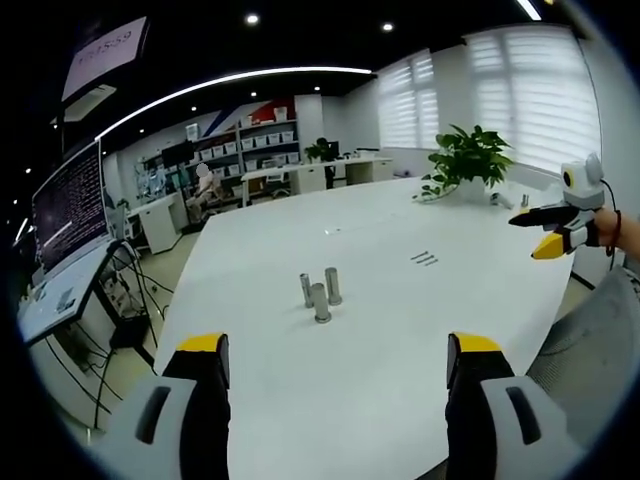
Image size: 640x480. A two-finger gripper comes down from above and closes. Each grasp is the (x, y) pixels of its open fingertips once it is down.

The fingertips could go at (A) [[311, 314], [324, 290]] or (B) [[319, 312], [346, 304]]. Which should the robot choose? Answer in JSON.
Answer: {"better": "A", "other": "slips"}

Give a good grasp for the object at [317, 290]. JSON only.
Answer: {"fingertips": [[306, 304], [333, 300]]}

